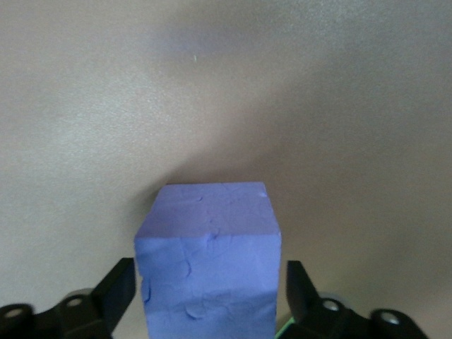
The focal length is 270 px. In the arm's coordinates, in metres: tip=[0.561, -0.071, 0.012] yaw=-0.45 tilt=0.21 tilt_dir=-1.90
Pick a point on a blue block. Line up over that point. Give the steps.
Blue block: at (207, 240)
Where the gripper would land: (211, 276)
Error right in the image ≈ 0.002 m
Error up in the image ≈ 0.049 m
Image right, in the arm's axes = (cos(yaw), sin(yaw)) = (cos(-0.45), sin(-0.45)) = (0.900, -0.435)
Image up, in the arm's axes = (-sin(yaw), cos(yaw)) = (0.435, 0.900)
Move = error right × image right + error up × image up = 0.002 × (0.900, -0.435) + 0.049 × (0.435, 0.900) = (0.023, 0.043) m
Target = tip + move = (0.561, -0.071) + (0.023, 0.043) = (0.584, -0.028) m
Distance to move = √(0.023² + 0.043²) = 0.049 m
Already lined up (within 0.02 m)? 0.049 ≥ 0.02, so no
